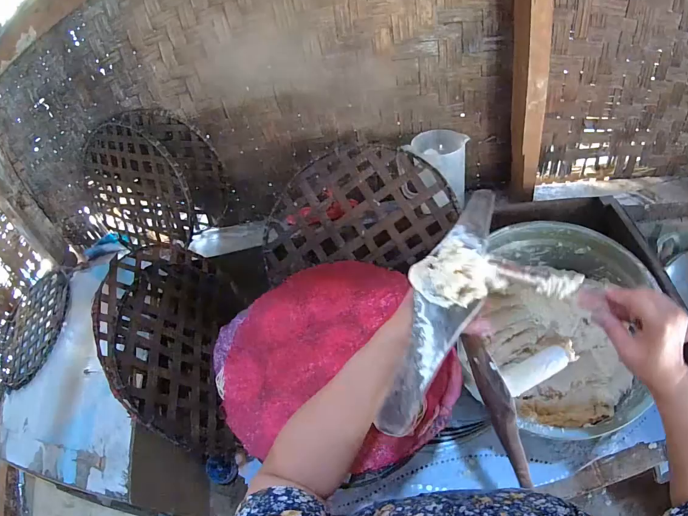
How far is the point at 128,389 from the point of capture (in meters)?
0.49

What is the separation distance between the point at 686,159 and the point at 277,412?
121.6cm

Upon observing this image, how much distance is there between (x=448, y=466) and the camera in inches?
21.95

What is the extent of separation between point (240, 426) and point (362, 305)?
262 mm

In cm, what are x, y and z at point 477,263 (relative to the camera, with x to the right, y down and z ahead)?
(11.6, 0.5, 31.2)

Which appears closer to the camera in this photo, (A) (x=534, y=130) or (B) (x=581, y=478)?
(B) (x=581, y=478)

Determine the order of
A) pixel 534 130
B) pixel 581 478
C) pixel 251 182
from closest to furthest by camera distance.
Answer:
pixel 581 478, pixel 534 130, pixel 251 182

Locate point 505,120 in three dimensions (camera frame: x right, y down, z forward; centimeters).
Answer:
(33.7, -30.3, 71.4)

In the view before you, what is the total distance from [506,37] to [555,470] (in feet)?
2.65

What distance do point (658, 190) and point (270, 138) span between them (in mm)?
1012

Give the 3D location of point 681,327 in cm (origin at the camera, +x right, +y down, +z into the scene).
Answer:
(31.9, 6.7, 24.4)

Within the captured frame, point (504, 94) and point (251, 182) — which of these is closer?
point (504, 94)

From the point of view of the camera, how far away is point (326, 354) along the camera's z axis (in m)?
0.53

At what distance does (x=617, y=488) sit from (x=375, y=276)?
1.23 m

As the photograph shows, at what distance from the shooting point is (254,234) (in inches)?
36.31

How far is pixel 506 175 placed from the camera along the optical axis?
81.0 centimetres

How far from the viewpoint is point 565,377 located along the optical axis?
553 mm

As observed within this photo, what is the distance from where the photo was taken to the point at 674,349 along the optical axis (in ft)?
0.80

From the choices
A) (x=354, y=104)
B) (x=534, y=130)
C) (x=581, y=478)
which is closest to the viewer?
(x=581, y=478)

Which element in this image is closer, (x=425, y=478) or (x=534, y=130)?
(x=425, y=478)

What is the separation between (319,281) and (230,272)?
30.5 centimetres

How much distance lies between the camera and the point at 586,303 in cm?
30.4

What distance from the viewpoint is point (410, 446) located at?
411mm
